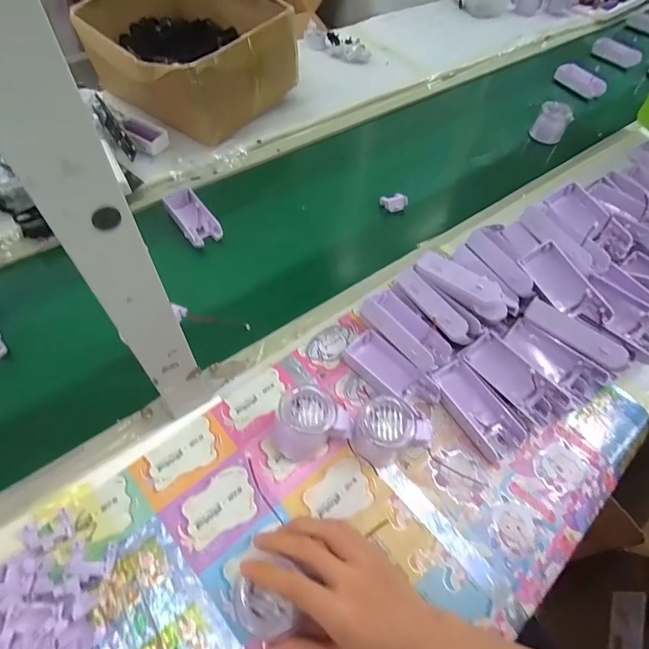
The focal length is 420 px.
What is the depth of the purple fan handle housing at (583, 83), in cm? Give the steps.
Edges: (557, 68), (603, 94)
Real size ≈ 11.7 cm
Size in pixels = √((603 - 557)² + (94 - 68)²) = 53 px
Distance from the camera = focal length · real size / size in pixels = 420 · 11.7 / 53 = 92.7 cm
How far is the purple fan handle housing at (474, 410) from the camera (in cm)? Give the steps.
Edges: (443, 367), (512, 452)
Real size ≈ 12.1 cm
Size in pixels = √((512 - 443)² + (452 - 367)²) = 109 px
Distance from the camera = focal length · real size / size in pixels = 420 · 12.1 / 109 = 46.6 cm
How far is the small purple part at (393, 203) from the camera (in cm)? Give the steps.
Edges: (379, 205), (408, 198)
Real size ≈ 4.6 cm
Size in pixels = √((408 - 379)² + (205 - 198)²) = 30 px
Distance from the camera = focal length · real size / size in pixels = 420 · 4.6 / 30 = 64.4 cm
